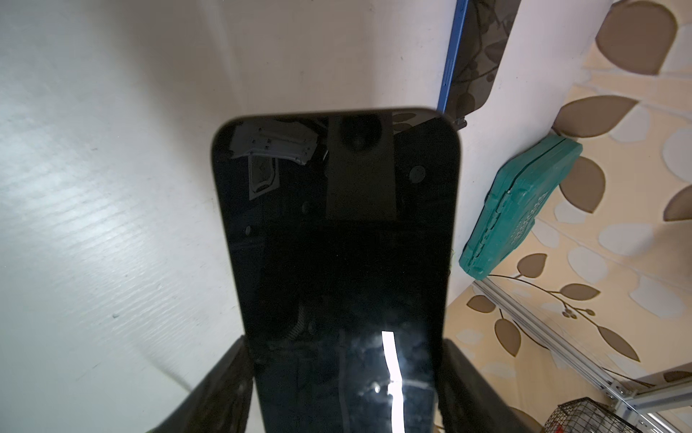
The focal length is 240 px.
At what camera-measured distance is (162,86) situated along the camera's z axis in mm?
97

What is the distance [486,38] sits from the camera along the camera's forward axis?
0.195 metres

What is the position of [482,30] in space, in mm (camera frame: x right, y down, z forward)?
(107, -134, 187)

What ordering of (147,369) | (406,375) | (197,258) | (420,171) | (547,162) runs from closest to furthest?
(420,171)
(406,375)
(197,258)
(147,369)
(547,162)

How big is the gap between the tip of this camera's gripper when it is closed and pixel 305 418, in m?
0.033

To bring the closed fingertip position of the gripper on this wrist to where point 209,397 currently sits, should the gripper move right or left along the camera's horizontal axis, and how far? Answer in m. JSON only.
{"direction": "left", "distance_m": 0.038}

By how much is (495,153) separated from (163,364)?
0.425 meters

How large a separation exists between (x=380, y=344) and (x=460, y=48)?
7.95 inches

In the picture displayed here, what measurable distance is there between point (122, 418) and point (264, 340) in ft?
0.630

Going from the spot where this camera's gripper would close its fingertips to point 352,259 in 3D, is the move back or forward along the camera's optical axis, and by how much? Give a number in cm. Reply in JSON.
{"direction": "back", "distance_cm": 1.8}

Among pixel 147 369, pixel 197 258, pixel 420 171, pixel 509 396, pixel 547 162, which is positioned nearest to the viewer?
pixel 420 171

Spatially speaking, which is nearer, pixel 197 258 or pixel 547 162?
pixel 197 258

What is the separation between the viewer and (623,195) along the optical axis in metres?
0.424

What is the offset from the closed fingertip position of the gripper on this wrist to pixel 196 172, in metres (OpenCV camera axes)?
(-0.075, -0.071, 0.027)

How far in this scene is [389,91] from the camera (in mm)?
171

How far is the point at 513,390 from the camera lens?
0.639 metres

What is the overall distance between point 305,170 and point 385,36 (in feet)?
0.403

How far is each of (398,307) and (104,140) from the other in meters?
0.128

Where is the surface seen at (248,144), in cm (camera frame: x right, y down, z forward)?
(-2.8, -1.9, 7.0)

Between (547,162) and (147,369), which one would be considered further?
(547,162)

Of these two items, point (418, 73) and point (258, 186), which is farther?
point (418, 73)

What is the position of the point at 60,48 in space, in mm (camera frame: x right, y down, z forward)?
(-91, -50, 77)

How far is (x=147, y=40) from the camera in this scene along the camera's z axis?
0.088 meters

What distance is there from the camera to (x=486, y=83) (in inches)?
8.91

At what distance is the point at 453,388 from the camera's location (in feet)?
0.255

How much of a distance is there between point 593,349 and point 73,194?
0.960 m

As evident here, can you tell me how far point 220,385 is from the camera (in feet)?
0.233
